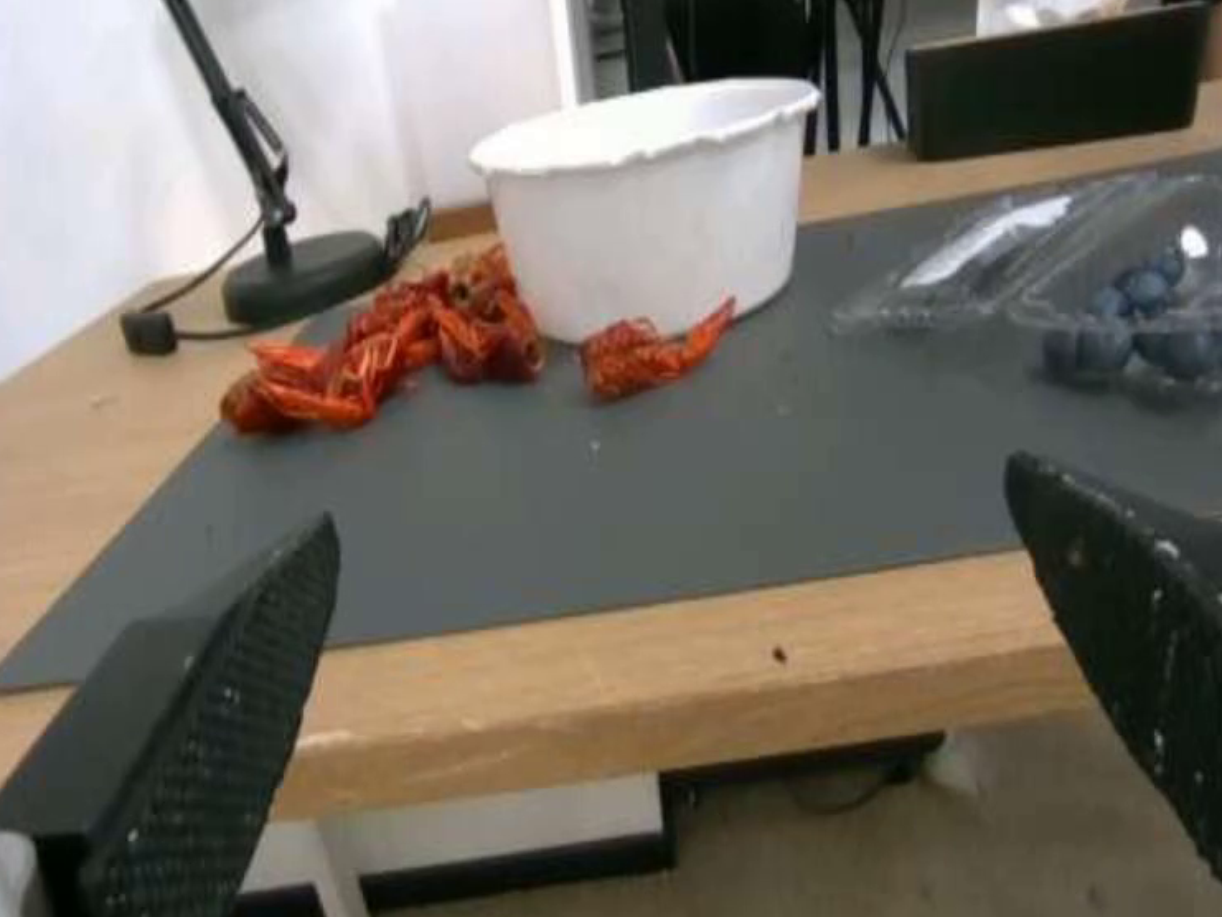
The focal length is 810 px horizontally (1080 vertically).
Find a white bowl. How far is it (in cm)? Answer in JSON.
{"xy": [647, 203], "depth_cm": 44.0}
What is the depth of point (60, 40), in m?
0.823
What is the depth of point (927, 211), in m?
0.603
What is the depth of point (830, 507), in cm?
31.7
